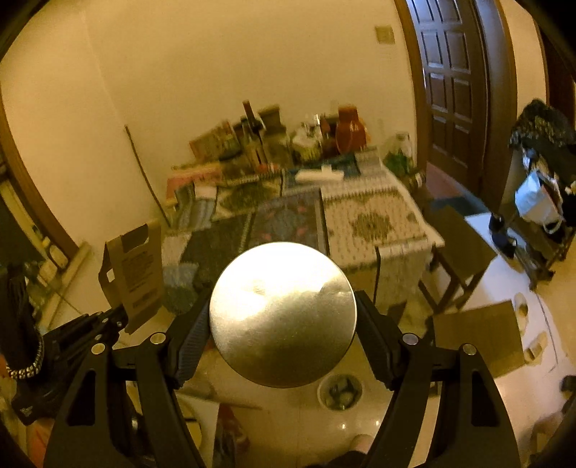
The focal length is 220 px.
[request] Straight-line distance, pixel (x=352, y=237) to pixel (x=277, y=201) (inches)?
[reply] around 11.0in
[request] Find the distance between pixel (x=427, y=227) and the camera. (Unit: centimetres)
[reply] around 42.2cm
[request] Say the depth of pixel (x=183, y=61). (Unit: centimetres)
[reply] around 69.4cm
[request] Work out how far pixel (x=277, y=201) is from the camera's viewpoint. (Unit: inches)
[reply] around 26.1in
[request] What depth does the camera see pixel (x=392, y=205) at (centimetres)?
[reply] around 50.2cm
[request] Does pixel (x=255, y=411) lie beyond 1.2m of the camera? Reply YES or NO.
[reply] NO
